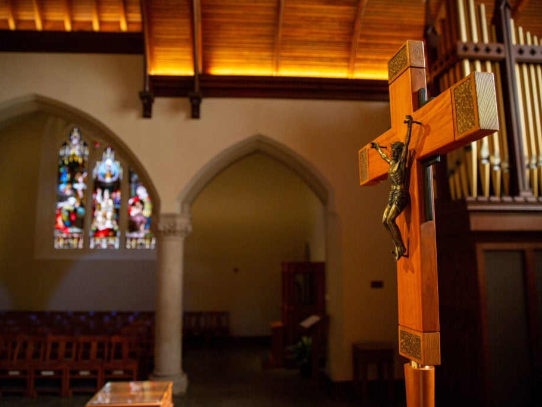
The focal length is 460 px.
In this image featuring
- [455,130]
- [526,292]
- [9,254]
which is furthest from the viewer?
[9,254]

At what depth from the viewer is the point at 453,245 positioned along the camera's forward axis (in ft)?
16.4

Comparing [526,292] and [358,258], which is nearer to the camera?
[526,292]

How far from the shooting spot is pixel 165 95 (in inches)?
262

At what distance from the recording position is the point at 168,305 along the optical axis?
6541 millimetres

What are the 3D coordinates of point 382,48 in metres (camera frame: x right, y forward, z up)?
(1.65, 6.87, 2.29)

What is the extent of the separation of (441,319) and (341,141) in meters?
2.91

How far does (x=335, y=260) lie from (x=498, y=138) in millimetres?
2982

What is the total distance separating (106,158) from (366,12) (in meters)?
7.50

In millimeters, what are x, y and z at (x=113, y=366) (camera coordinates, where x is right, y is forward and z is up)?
(-2160, 6274, -2232)

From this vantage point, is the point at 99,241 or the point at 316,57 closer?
the point at 316,57

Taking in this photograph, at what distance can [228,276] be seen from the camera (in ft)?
35.9

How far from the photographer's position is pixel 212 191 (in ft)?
36.8

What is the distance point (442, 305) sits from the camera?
17.4 feet

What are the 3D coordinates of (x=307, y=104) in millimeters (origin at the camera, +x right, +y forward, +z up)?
(550, 6914, 1476)

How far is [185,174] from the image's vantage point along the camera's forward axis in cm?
662

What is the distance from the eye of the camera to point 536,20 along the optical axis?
6.79 meters

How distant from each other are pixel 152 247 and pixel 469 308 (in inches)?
312

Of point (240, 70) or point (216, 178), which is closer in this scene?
point (240, 70)

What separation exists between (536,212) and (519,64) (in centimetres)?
161

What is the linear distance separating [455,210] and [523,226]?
24.7 inches

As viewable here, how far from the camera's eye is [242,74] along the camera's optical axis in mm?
6812

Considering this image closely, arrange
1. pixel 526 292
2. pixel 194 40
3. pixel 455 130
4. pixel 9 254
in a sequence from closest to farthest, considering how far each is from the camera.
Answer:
pixel 455 130
pixel 526 292
pixel 194 40
pixel 9 254
